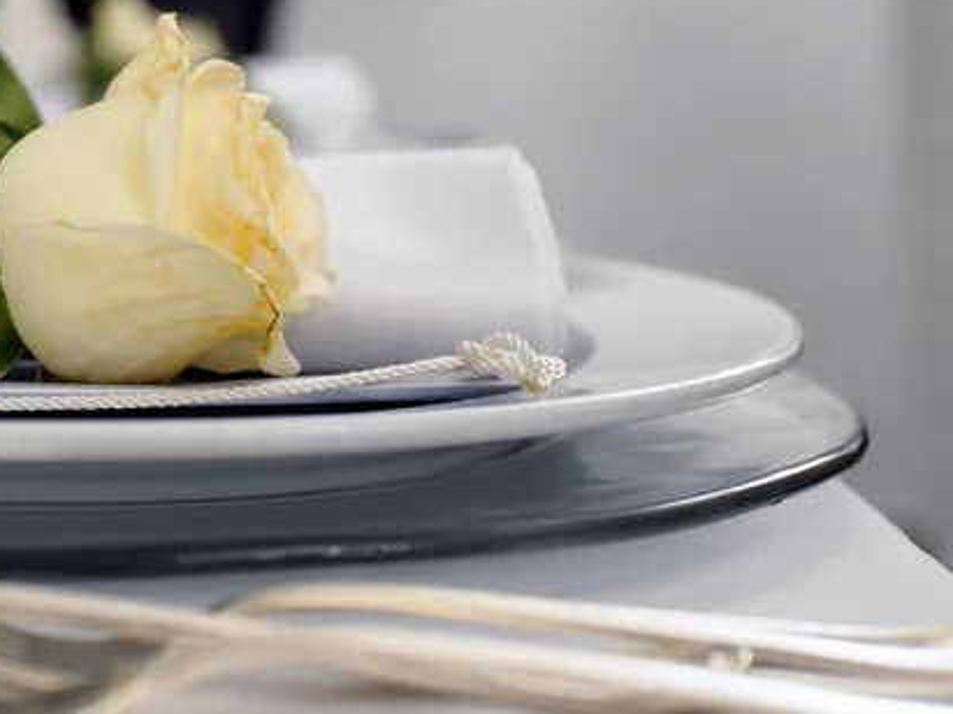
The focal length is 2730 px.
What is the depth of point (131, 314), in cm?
46.8
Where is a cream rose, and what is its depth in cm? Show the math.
Pixel: (158, 228)
Endpoints: (33, 348), (265, 121)
Size in the image = √((265 - 33)² + (348 - 121)²) = 325 px
True size ≈ 5.6 cm
Distance = focal length × true size / size in the image = 2730 × 5.6 / 325 = 47.0 cm
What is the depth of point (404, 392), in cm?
47.6
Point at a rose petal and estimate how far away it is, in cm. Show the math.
Pixel: (135, 302)
Endpoints: (3, 274), (281, 332)
Size in the image = √((281 - 3)² + (332 - 274)²) = 284 px
True size ≈ 4.9 cm
Distance = focal length × true size / size in the image = 2730 × 4.9 / 284 = 47.1 cm
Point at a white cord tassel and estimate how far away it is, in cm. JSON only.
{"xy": [163, 397], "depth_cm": 46.1}
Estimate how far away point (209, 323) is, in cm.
46.9
